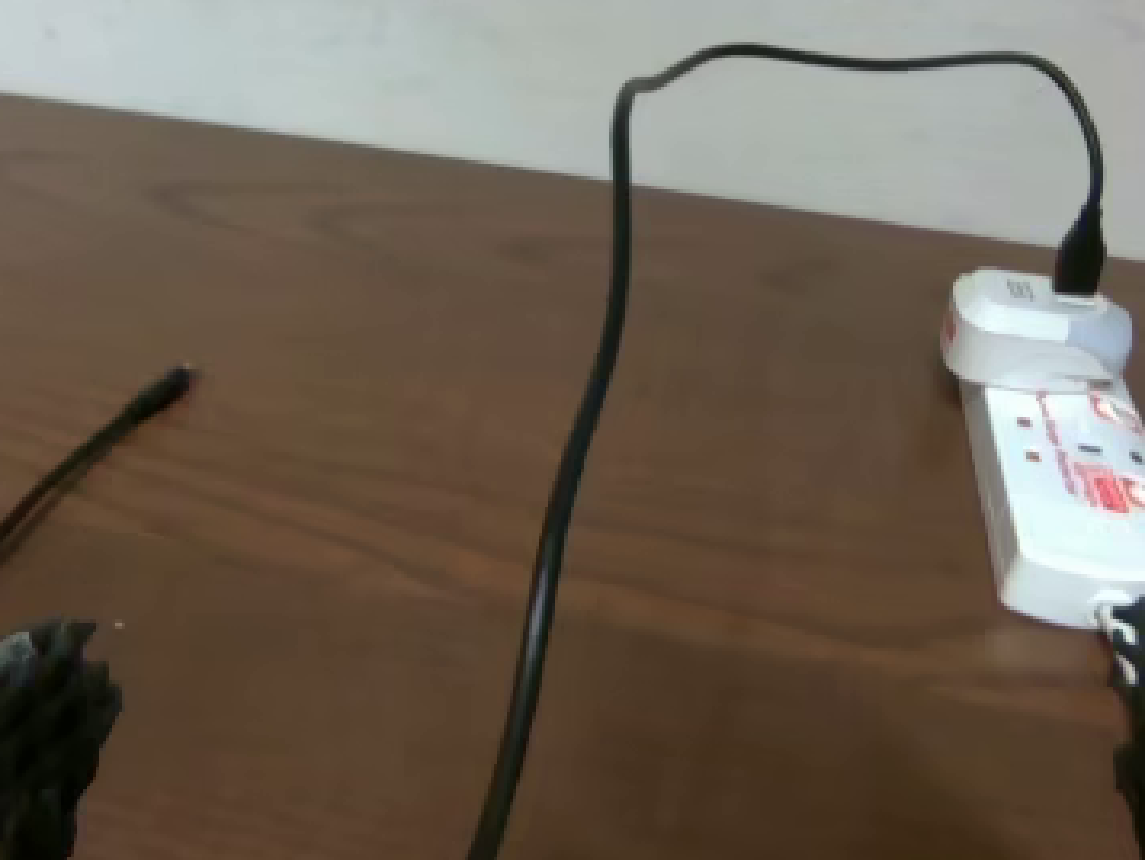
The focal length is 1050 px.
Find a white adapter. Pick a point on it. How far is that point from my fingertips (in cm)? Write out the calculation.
Where the fingertips would meet: pixel (587, 717), depth ~ 9.5 cm
White adapter: pixel (1037, 341), depth ~ 40.3 cm
Forward = object depth - fingertip depth = 40.3 - 9.5 = 30.8 cm
Right of the fingertips ~ 17.4 cm
Down from the fingertips ~ -3.2 cm
Distance = sqrt(forward**2 + right**2 + down**2) = sqrt(30.8**2 + 17.4**2 + (-3.2)**2) = 35.5 cm
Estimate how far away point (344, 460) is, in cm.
37.7
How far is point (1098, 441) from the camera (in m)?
0.385
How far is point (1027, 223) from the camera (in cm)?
59.1
